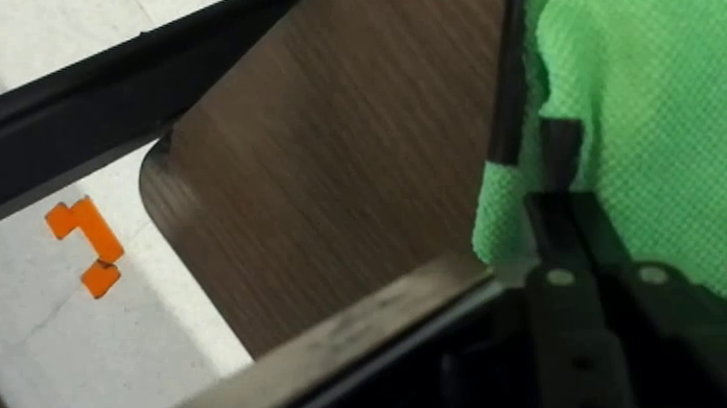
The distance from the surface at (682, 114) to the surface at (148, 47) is 0.14 m.
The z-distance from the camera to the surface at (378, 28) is 0.21 m.
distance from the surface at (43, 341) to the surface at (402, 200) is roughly 1.32 m
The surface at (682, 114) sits 0.16 m from the camera.
